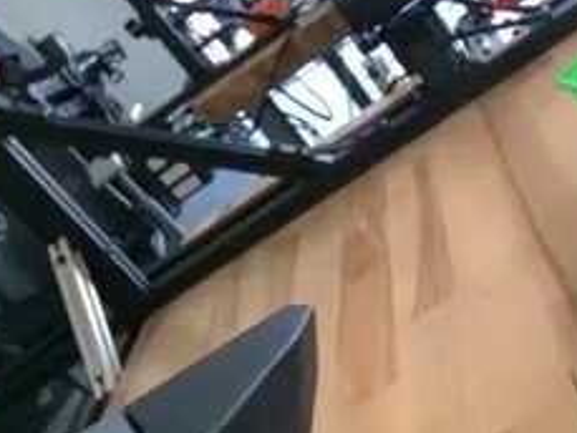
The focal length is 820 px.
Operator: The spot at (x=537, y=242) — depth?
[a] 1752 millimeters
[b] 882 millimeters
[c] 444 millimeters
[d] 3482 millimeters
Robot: c
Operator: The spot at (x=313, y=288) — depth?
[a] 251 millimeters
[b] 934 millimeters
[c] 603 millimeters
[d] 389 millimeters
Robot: c
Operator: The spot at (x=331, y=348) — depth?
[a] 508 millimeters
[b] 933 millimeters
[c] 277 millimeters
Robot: a
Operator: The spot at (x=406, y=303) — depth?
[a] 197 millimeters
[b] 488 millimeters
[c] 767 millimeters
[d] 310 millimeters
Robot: b
